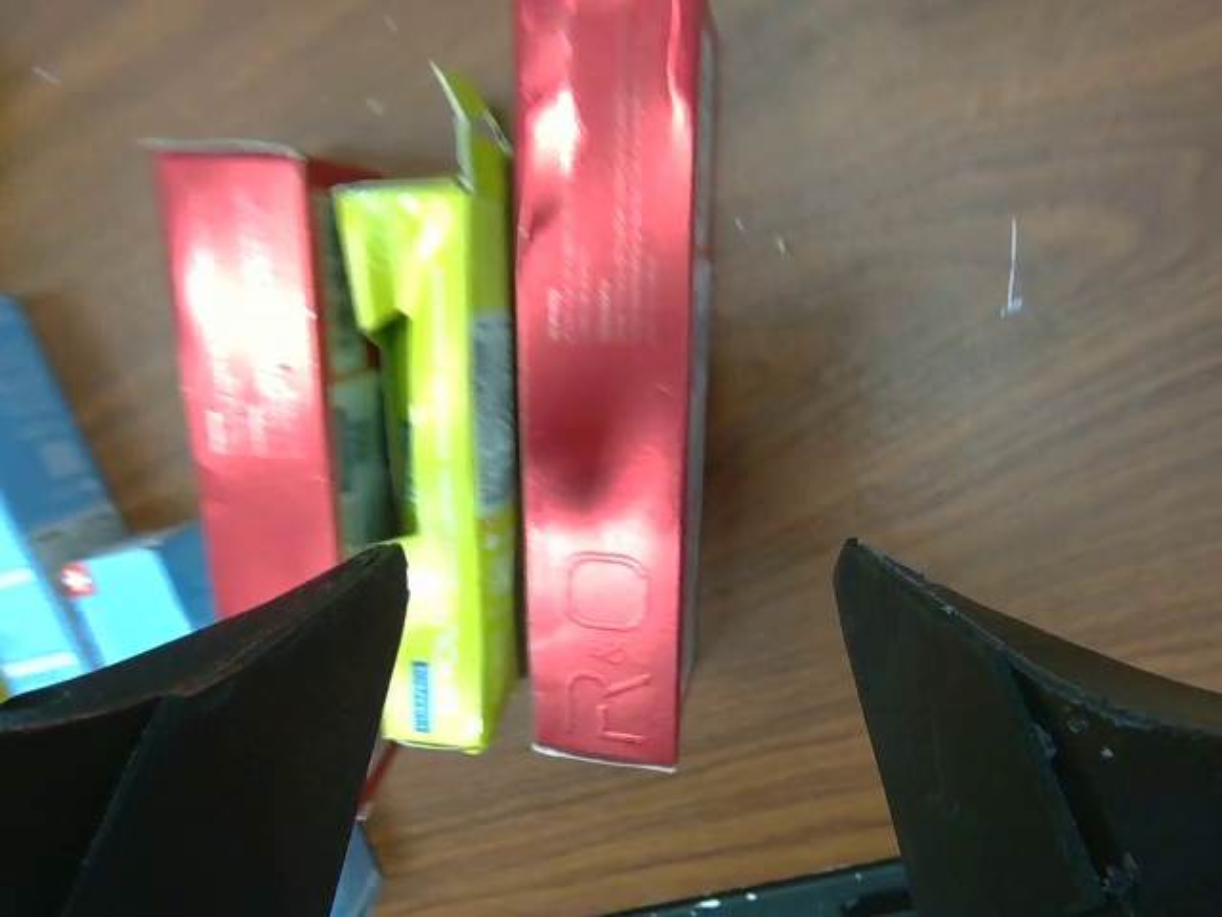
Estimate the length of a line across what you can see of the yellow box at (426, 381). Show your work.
Actual size ≈ 15.7 cm
Edges: (422, 180), (435, 746)
Apparent size = √((435 − 422)² + (746 − 180)²) = 566 px
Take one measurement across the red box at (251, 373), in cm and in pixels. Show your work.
Actual size ≈ 4.8 cm
Edges: (183, 381), (374, 360)
Apparent size = √((374 − 183)² + (381 − 360)²) = 192 px
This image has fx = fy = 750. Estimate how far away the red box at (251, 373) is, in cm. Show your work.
Distance = focal length × actual size / apparent size = 750 × 4.8 / 192 = 18.8 cm
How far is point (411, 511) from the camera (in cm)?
20.9
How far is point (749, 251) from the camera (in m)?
0.206
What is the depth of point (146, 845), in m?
0.069
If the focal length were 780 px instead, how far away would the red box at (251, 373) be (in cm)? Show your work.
Distance = focal length × actual size / apparent size = 780 × 4.8 / 192 = 19.5 cm
